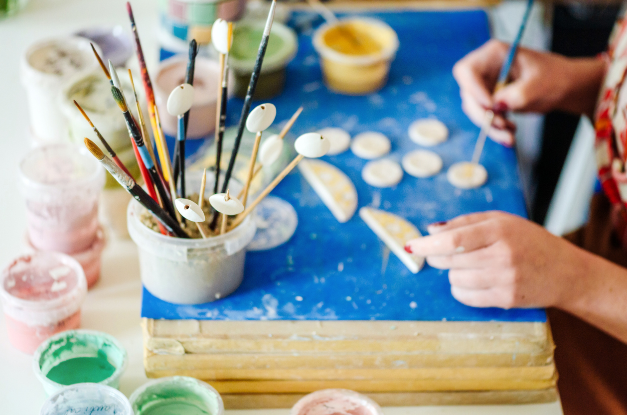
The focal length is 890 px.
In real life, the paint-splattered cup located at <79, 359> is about 3.4in long.
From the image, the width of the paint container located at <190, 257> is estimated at 3.9in.
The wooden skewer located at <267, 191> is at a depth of 32.1in.
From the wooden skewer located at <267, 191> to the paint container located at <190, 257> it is 3.8in.
